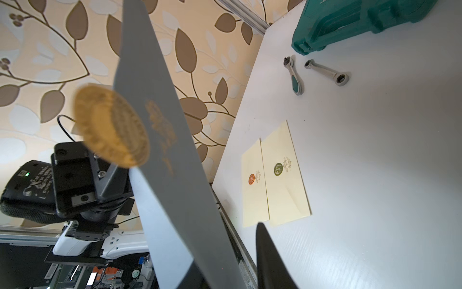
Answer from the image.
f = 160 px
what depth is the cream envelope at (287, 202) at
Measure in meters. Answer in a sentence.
The cream envelope at (287, 202) has a depth from the camera of 0.338 meters.
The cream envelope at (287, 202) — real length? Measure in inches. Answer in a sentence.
The real-world length of the cream envelope at (287, 202) comes to approximately 8.3 inches.
